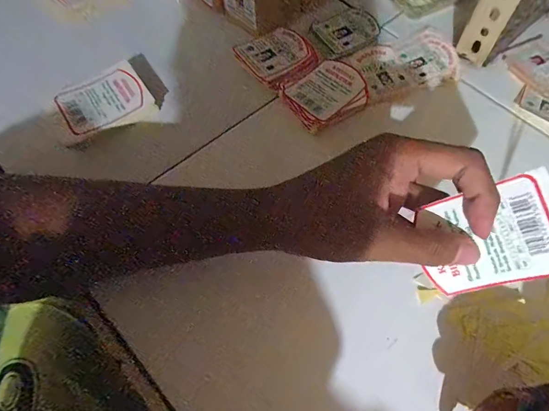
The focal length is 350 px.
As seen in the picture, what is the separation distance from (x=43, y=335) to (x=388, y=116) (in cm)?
44.8

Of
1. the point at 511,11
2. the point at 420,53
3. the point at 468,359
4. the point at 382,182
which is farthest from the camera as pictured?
the point at 420,53

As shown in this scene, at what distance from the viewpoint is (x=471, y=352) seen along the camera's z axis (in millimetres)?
240

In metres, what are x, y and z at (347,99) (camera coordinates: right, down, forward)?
(0.068, -0.098, 0.317)

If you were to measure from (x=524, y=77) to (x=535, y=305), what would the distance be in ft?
0.812

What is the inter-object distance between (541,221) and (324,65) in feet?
0.792

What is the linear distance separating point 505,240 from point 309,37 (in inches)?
11.67

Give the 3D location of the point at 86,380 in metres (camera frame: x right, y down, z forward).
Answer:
(-0.213, 0.201, 0.423)

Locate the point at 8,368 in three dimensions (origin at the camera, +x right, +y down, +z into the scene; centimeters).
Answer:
(-28.8, 17.8, 41.0)

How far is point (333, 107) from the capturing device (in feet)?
1.031

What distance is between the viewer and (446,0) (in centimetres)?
40.4

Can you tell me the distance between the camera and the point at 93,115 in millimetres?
324

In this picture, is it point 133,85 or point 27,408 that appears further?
point 27,408

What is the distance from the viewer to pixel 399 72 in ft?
1.190

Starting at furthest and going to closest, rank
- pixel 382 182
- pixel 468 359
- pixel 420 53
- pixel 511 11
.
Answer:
pixel 420 53 > pixel 511 11 > pixel 468 359 > pixel 382 182

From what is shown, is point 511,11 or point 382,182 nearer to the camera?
point 382,182

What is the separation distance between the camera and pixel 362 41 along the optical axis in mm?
382

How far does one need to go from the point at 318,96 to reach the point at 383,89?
81 mm

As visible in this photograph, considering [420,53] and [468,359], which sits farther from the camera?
[420,53]

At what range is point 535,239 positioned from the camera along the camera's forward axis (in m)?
0.173

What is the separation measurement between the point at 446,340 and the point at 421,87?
0.250 metres

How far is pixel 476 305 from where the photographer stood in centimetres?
25.2

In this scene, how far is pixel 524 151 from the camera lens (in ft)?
1.037
